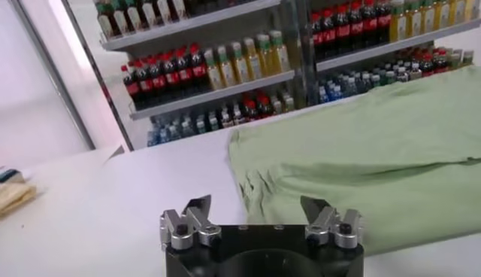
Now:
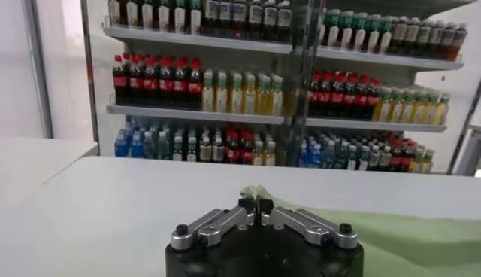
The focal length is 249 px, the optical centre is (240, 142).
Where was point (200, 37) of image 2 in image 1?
[188, 20]
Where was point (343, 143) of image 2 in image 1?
[364, 76]
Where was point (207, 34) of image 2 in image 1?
[194, 14]
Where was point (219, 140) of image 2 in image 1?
[238, 113]
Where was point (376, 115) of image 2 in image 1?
[393, 35]
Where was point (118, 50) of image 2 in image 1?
[123, 61]
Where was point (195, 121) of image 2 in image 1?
[210, 103]
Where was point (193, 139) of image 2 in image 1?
[214, 120]
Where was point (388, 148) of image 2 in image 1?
[416, 66]
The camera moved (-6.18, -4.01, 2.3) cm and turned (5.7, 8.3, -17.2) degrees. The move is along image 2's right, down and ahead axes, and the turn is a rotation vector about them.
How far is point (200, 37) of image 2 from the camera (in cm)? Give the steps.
Match in image 1: (188, 20)
Lens distortion: small
With the camera's turn undone = (188, 20) rotated by (-5.7, -8.3, 17.2) degrees = (188, 31)
Shift in x = 188 - 200 = -12 px
Pixels from centre = 188 - 240 = -52 px
Depth = (focal length × move right - pixels from centre × move ahead) / shift = (249 × (-6.18) - (-52) × 2.3) / (-12) = (-1538.82 - (-119.6)) / (-12) = -1419.22 / (-12) = 118.3 cm
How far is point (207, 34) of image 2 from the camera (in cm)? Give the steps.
Match in image 1: (194, 14)
Lens distortion: small
With the camera's turn undone = (194, 14) rotated by (-5.7, -8.3, 17.2) degrees = (195, 28)
Shift in x = 195 - 207 = -12 px
Pixels from centre = 195 - 240 = -45 px
Depth = (focal length × move right - pixels from centre × move ahead) / shift = (249 × (-6.18) - (-45) × 2.3) / (-12) = (-1538.82 - (-103.5)) / (-12) = -1435.32 / (-12) = 119.6 cm
